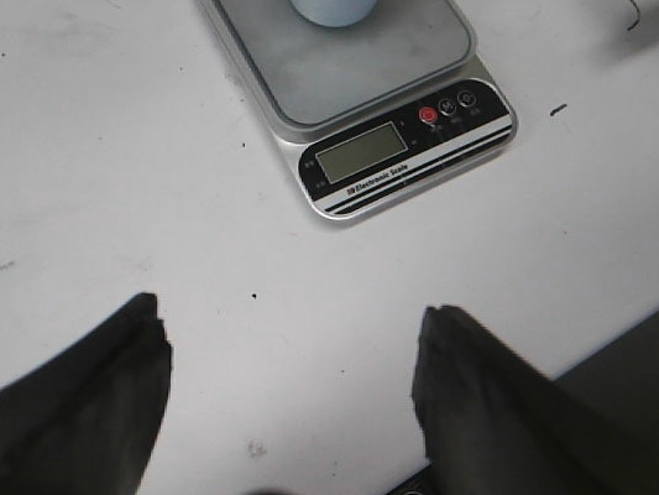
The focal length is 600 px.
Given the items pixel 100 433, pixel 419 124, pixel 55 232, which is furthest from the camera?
pixel 419 124

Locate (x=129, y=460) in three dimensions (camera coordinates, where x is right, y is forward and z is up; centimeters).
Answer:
(-3.2, 10.0, -3.4)

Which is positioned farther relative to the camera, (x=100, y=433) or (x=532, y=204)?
(x=532, y=204)

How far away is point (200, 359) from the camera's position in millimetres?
336

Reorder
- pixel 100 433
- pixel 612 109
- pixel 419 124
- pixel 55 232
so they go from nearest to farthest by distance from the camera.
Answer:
pixel 100 433, pixel 55 232, pixel 419 124, pixel 612 109

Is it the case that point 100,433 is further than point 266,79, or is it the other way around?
point 266,79

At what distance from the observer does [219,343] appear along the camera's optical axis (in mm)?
340

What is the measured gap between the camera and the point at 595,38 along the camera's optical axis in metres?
0.43

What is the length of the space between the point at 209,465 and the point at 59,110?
228 millimetres

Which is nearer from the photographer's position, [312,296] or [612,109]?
[312,296]

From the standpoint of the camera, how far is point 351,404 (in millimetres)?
340

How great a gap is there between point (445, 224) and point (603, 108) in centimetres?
14.6

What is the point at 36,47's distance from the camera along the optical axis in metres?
0.38

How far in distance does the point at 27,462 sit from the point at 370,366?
0.29 metres

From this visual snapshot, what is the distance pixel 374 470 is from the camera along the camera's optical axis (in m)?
0.33

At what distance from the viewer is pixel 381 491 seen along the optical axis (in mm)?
329

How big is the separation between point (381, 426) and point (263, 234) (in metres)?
0.13

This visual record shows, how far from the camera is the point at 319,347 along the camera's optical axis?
1.136ft

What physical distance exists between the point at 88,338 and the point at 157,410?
0.02 m

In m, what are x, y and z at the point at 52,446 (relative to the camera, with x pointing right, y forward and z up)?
(-0.033, 0.073, -0.024)

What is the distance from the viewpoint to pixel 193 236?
355mm

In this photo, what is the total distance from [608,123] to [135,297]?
0.39 m

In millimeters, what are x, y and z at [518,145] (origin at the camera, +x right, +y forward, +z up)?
(124, 400, 67)
